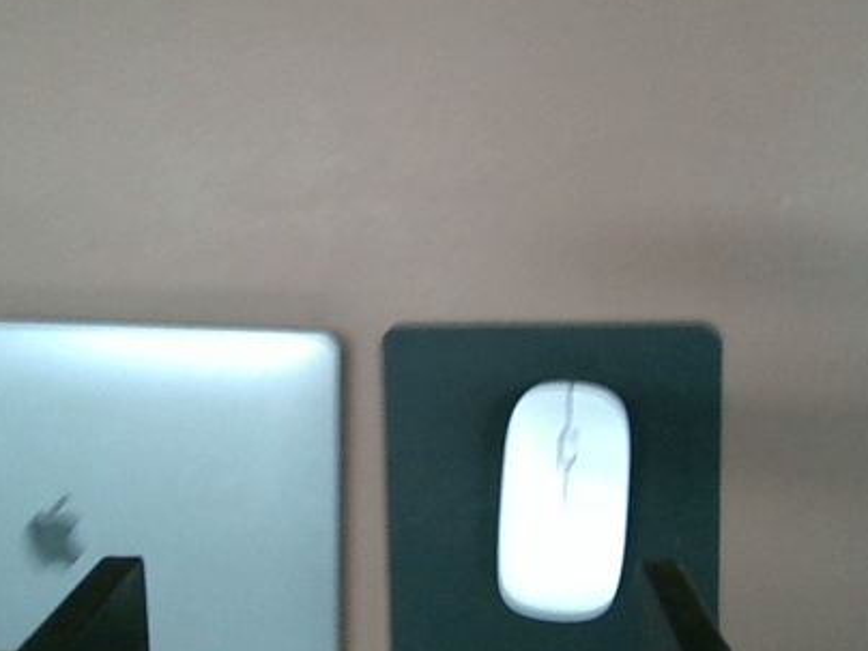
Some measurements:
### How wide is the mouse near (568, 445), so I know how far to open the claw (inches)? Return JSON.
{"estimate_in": 2.4}

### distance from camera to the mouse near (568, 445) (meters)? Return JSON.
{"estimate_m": 0.396}

